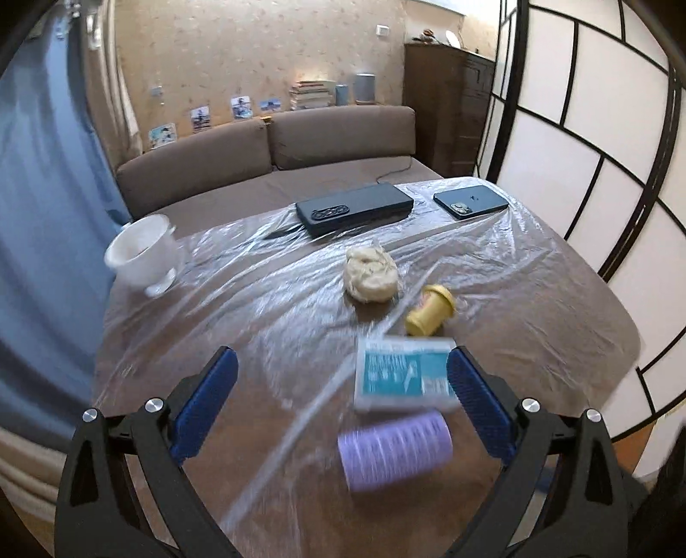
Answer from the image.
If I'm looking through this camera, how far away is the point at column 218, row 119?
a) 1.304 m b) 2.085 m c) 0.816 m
a
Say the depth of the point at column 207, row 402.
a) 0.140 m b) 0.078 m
b
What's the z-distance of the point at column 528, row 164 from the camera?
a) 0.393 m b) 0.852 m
b
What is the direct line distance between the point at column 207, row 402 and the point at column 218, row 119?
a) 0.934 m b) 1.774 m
b
